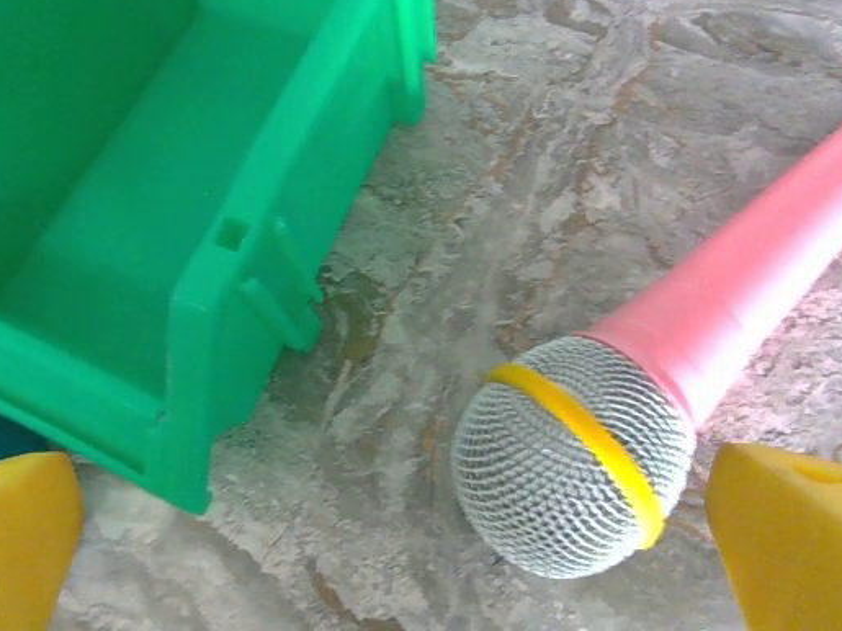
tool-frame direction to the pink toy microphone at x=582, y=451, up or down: down
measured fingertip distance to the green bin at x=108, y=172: 184 mm
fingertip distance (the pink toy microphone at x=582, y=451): 52 mm
